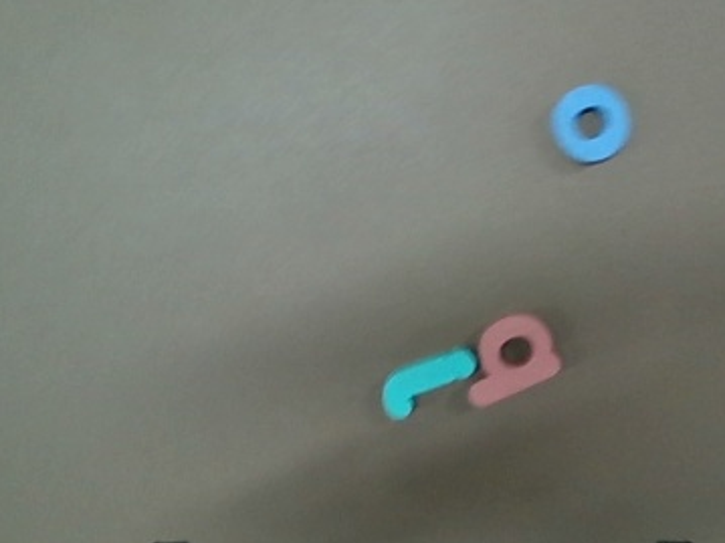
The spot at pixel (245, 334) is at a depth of 26.8 centimetres.
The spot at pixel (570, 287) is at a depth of 26.2 centimetres.
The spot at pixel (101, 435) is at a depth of 27.3 centimetres.
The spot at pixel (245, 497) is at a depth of 27.3 centimetres.
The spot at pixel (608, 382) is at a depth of 26.3 centimetres.
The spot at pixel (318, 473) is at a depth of 27.1 centimetres.
